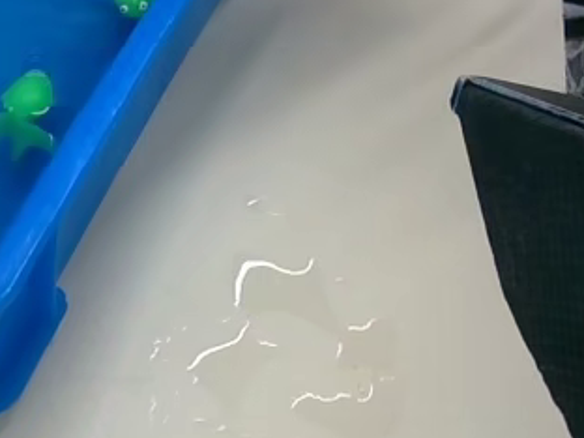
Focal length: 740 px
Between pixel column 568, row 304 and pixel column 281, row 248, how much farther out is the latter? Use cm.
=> 19.0 cm
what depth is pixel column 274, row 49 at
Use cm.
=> 32.3 cm
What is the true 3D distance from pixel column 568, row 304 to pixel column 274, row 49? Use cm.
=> 25.8 cm
